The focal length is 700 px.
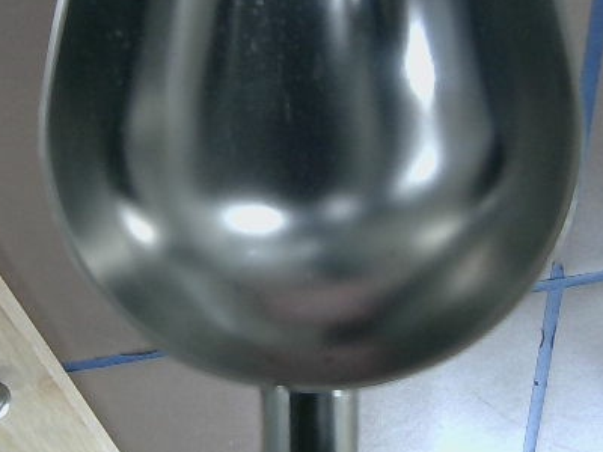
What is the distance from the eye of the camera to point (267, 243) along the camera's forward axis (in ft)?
0.381

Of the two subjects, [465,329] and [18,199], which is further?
[18,199]

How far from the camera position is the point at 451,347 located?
12.2 centimetres

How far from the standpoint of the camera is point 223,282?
11.4 centimetres

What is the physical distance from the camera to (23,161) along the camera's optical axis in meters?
0.358

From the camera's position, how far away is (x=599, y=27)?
1.183 feet

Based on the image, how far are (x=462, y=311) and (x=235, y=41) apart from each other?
0.201 ft

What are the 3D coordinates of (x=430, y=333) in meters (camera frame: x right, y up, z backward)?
(0.021, -0.018, -0.119)

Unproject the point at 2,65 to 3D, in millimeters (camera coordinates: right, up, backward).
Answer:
(-143, 77, -320)

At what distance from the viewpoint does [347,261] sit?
0.384 feet

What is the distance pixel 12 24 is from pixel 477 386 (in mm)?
422

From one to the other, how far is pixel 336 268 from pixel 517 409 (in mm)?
514

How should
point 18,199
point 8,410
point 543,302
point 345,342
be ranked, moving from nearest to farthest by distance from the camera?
point 345,342, point 18,199, point 8,410, point 543,302

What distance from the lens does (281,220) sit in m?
0.117

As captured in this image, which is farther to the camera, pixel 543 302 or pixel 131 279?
pixel 543 302

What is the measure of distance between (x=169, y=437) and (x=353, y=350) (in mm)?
467

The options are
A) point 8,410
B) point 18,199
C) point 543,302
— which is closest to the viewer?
point 18,199

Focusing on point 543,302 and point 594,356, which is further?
point 594,356

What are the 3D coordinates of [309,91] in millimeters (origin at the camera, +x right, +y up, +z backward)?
(1, 24, -122)

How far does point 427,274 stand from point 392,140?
0.024m

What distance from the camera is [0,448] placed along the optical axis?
19.43 inches

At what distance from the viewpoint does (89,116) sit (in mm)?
116

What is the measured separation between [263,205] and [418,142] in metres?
0.030
